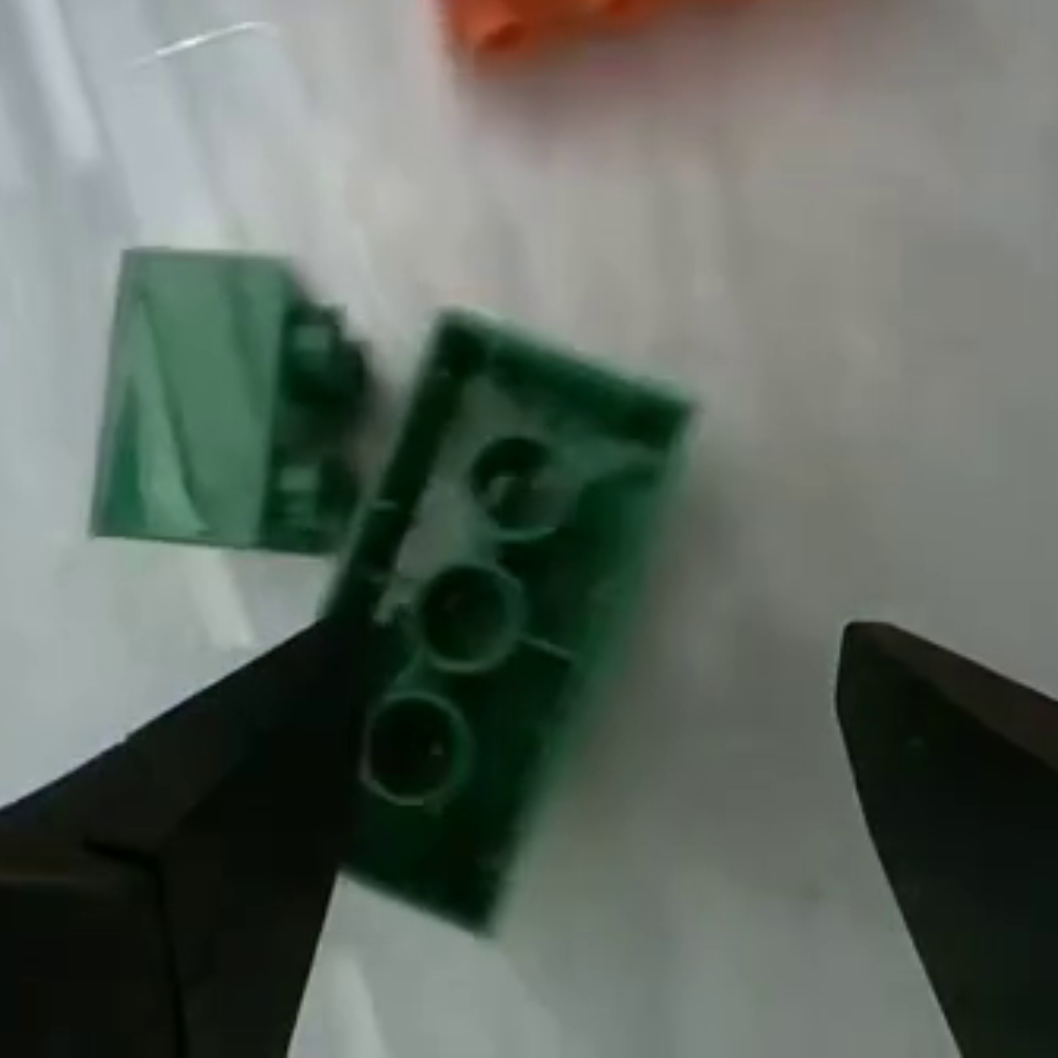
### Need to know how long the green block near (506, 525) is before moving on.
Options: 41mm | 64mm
64mm

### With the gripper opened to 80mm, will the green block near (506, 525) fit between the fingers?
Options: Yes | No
Yes

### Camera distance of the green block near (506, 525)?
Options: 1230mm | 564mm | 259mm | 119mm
119mm

